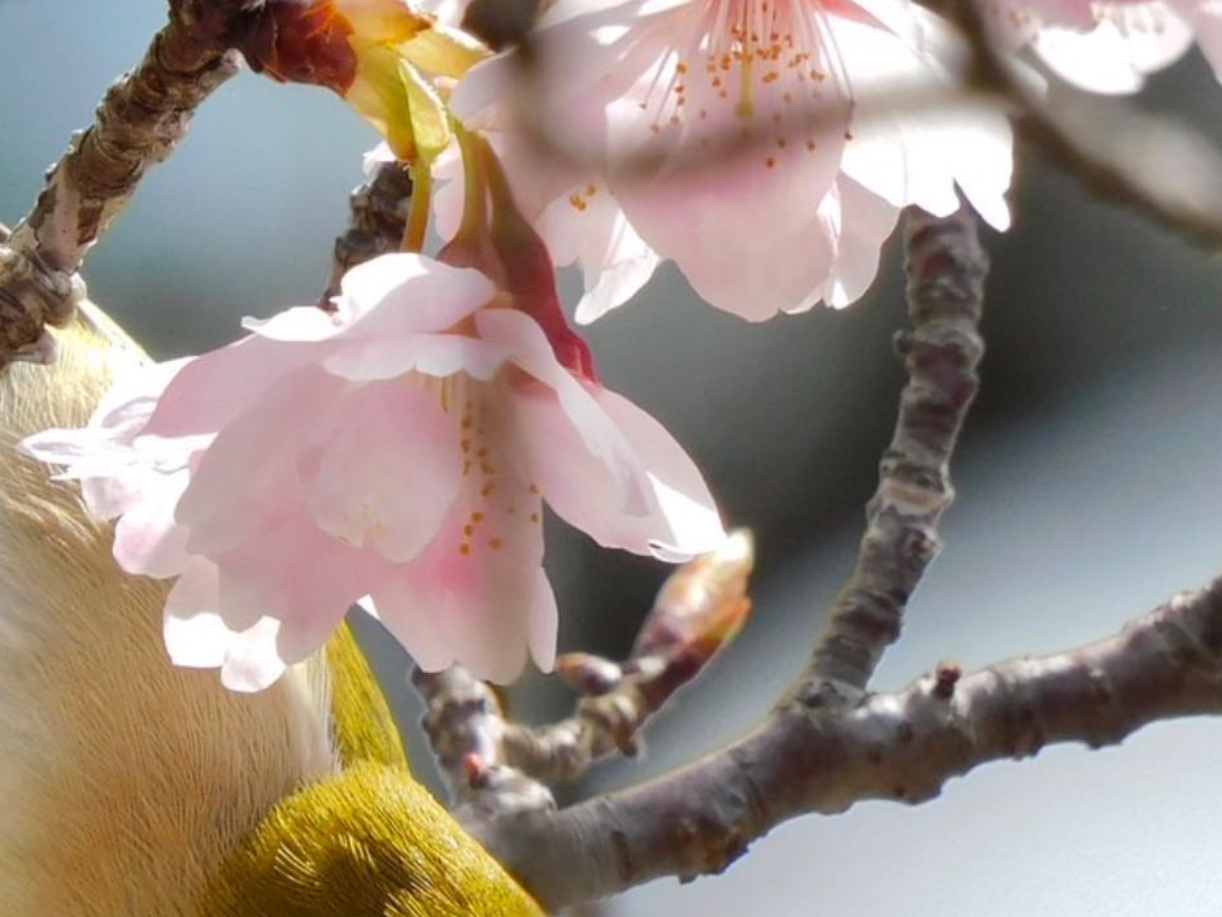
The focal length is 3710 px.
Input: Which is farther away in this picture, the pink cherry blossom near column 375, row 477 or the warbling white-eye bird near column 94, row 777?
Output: warbling white-eye bird
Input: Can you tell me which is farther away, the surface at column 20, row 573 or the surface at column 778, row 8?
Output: surface at column 20, row 573
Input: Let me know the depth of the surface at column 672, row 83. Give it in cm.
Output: 19.5
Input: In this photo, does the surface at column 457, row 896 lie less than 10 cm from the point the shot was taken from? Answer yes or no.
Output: No
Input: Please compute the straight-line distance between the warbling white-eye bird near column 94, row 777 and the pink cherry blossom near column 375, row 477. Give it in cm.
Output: 7.9
